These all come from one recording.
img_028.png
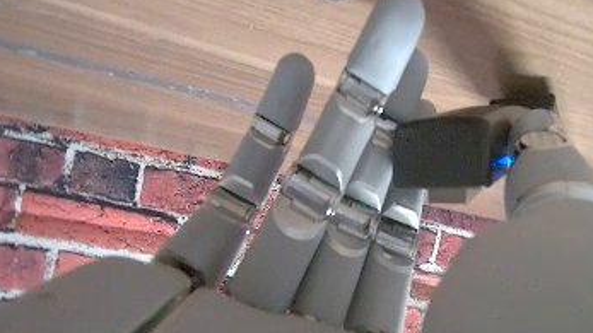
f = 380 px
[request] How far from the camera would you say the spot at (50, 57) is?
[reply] About 0.336 m
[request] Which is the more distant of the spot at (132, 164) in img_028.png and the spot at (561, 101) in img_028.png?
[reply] The spot at (132, 164) in img_028.png
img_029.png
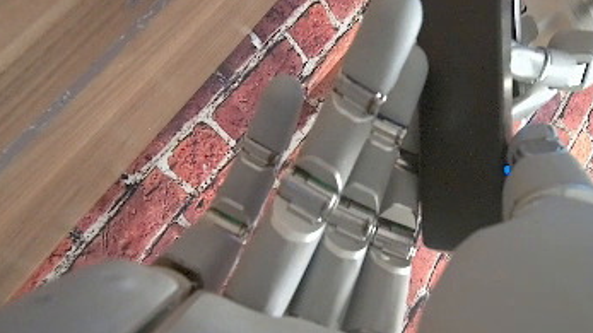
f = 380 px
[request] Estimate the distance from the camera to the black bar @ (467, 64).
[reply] About 0.108 m
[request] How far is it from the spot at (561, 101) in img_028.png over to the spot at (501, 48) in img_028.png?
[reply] About 0.072 m
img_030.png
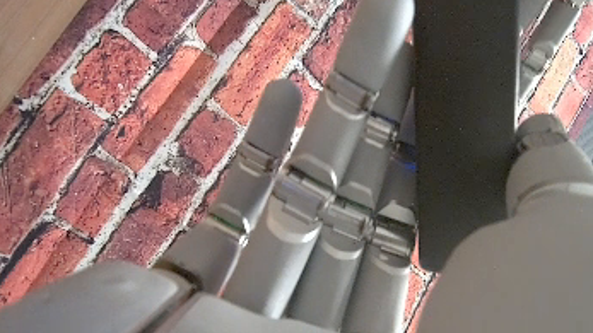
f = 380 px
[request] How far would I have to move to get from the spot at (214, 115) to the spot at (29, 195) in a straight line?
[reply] About 0.234 m
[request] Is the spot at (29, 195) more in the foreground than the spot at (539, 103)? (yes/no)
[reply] Yes
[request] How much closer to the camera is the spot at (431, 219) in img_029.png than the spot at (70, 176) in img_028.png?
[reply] 0.462 m
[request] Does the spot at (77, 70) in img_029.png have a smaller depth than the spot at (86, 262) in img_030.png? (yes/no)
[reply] Yes
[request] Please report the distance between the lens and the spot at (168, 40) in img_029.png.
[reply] About 0.417 m
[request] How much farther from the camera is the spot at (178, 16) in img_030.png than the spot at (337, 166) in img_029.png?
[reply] 0.465 m
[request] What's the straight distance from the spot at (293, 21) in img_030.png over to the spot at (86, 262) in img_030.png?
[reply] About 0.421 m
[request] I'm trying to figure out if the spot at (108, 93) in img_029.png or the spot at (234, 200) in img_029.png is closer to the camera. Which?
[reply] The spot at (234, 200) in img_029.png
